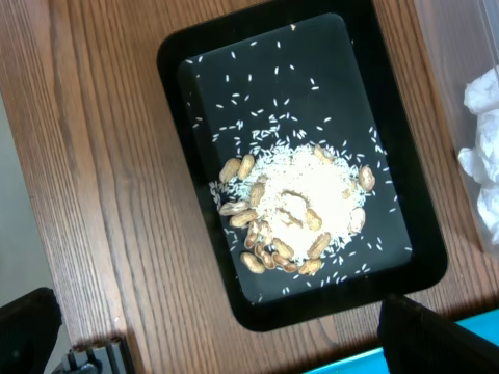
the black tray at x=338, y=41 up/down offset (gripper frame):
up 5.7 cm
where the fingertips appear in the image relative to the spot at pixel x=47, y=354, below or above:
above
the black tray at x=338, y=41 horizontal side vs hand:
right
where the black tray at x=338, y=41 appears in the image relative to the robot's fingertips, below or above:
above
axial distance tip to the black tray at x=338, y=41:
27.5 cm
